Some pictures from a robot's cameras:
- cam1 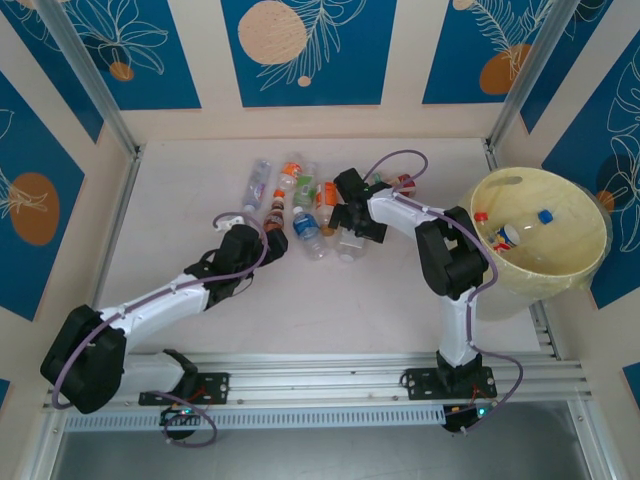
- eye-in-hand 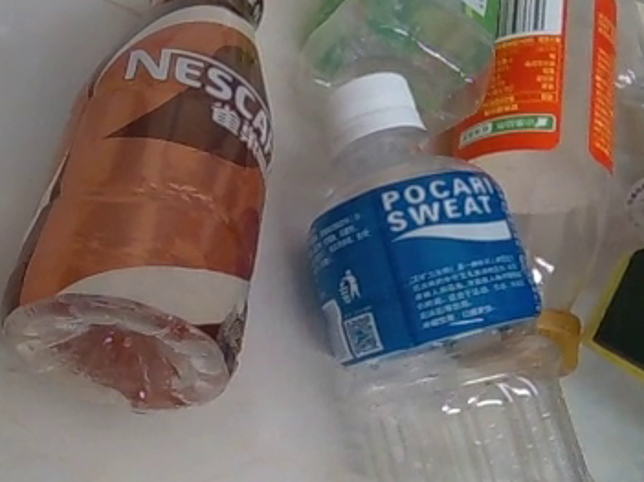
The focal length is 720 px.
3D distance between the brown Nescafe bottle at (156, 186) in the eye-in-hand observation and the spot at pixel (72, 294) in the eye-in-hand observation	3.2 centimetres
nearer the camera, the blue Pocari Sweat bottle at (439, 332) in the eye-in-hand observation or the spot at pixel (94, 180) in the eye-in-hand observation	the spot at pixel (94, 180) in the eye-in-hand observation
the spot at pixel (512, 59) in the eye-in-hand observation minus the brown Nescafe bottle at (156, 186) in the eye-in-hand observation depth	12.8 centimetres
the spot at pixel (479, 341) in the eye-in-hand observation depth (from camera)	21.2 centimetres
